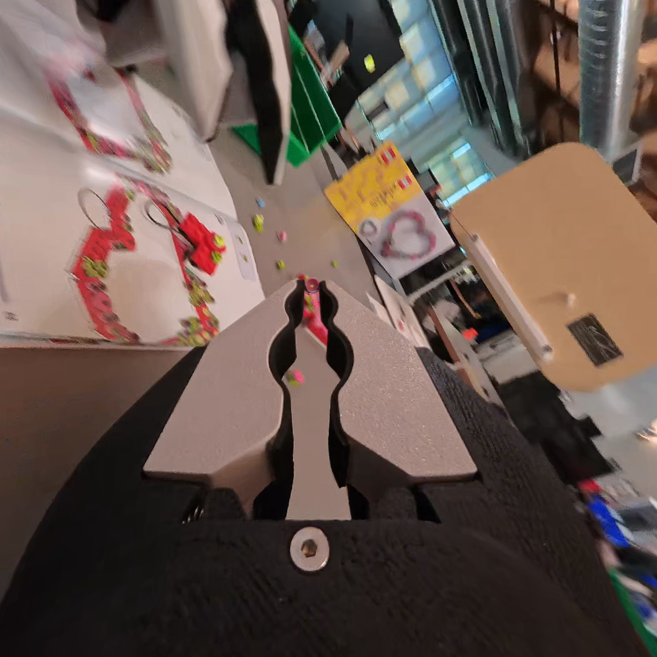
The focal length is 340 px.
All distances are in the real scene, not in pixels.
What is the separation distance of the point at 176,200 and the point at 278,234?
0.427 ft

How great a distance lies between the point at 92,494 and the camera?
61 mm

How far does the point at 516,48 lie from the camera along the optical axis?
467.5 centimetres

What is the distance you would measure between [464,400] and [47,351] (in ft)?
0.48

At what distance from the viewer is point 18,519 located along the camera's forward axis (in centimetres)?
9.8

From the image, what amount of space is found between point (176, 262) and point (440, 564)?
199 mm

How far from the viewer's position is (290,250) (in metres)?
0.36

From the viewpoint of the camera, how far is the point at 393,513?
0.06m

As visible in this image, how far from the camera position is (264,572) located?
0.05 m

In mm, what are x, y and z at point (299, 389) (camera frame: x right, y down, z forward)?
(-22, 43, 250)

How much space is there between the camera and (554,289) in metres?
0.52

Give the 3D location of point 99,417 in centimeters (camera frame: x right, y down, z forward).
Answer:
(-8.9, 3.4, 12.9)

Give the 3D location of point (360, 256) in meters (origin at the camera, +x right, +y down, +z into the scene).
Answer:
(0.054, -0.129, 0.592)

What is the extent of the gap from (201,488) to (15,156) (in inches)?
7.12

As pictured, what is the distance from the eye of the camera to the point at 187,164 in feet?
0.87

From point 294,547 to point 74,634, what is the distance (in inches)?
1.13

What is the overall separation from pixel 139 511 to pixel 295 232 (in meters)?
0.37

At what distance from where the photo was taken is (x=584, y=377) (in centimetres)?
50.1
